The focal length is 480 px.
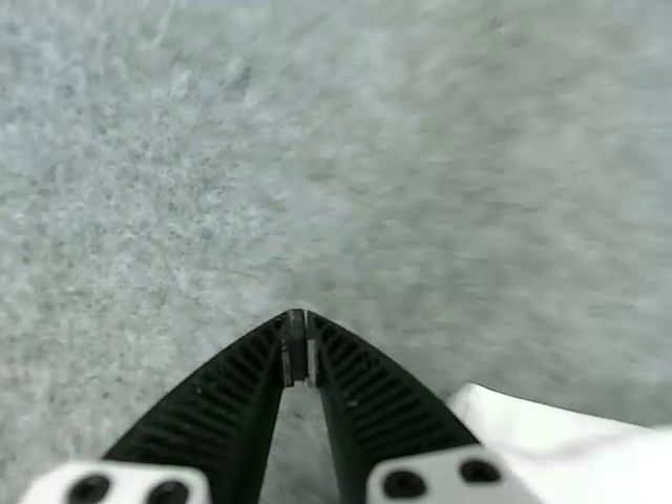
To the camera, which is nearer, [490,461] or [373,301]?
[490,461]

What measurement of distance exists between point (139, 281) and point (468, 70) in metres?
0.127

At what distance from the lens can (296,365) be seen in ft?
0.402

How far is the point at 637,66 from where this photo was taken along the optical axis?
0.564ft

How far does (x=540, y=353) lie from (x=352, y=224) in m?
0.081

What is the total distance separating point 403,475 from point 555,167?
0.130 metres

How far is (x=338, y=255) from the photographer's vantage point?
154 millimetres

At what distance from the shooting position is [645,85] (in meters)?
0.173

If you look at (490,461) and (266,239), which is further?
(266,239)

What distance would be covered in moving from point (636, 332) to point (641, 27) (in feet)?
0.362

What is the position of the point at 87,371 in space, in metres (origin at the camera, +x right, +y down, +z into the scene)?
(-0.072, 0.039, 0.148)

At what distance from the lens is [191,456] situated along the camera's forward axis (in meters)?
0.081

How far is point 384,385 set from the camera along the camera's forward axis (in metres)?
0.099

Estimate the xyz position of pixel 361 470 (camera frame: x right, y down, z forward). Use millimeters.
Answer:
(7, 38, 80)

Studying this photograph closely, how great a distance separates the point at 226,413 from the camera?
9.2 cm

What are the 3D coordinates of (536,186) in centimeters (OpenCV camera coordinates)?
(7.4, -2.0, 16.6)

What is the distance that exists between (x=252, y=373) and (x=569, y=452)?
122 mm

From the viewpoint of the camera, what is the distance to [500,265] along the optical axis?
164 millimetres

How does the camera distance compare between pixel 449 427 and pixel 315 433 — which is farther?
pixel 315 433

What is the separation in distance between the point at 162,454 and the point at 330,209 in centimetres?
9.1

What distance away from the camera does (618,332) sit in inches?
6.84
